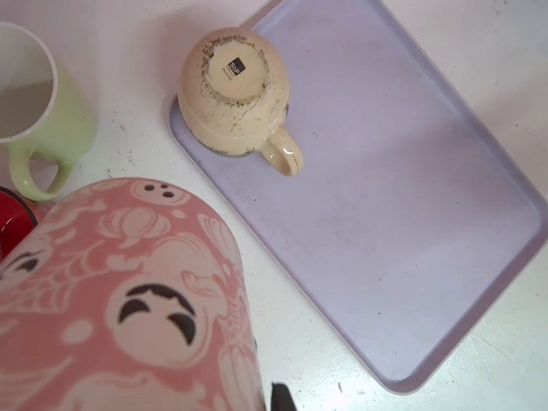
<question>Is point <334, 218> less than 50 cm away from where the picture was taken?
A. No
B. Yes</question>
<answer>B. Yes</answer>
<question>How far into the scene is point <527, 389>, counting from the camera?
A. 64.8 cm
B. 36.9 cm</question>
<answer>B. 36.9 cm</answer>
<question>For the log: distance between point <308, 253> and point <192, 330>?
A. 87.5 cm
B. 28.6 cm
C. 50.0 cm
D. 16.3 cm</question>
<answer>B. 28.6 cm</answer>
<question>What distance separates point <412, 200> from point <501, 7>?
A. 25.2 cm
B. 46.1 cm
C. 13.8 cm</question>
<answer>A. 25.2 cm</answer>
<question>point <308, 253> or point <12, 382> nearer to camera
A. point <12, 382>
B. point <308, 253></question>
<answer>A. point <12, 382></answer>
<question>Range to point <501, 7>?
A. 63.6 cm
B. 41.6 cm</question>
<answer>B. 41.6 cm</answer>
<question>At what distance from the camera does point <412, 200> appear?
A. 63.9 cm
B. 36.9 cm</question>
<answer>B. 36.9 cm</answer>
